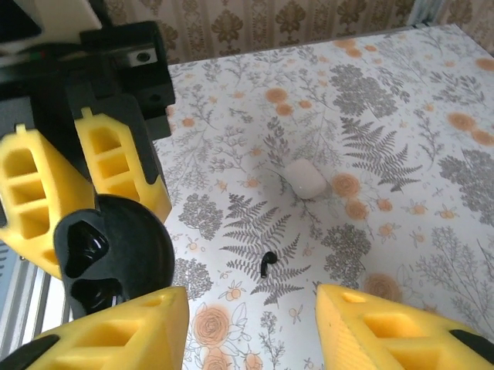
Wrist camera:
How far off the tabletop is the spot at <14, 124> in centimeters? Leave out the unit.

27.8

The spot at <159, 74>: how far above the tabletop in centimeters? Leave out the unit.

26.6

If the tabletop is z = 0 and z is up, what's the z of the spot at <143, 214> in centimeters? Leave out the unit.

26.8

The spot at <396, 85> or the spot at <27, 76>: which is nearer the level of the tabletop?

spot at <396, 85>

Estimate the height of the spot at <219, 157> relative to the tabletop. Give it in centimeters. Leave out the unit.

0.0

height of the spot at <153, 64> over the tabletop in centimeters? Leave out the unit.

27.1

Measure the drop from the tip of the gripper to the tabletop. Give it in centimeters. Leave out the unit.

25.8

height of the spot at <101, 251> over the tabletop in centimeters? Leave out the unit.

25.6

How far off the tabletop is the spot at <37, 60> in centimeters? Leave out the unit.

28.8

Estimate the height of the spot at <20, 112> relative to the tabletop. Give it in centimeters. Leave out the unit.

28.0

